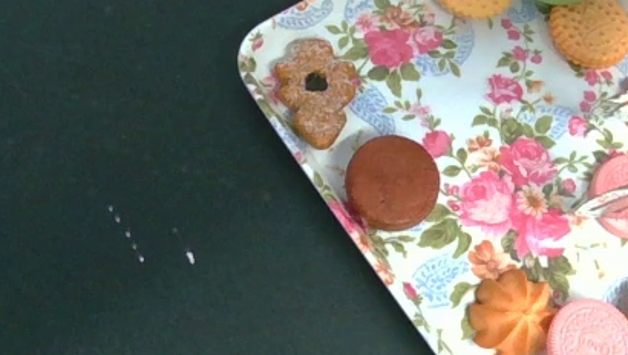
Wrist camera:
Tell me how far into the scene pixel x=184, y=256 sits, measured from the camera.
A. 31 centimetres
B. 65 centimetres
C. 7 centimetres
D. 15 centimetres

A

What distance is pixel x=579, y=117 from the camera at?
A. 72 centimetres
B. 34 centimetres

B

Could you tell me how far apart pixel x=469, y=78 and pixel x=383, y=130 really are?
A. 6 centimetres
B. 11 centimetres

A

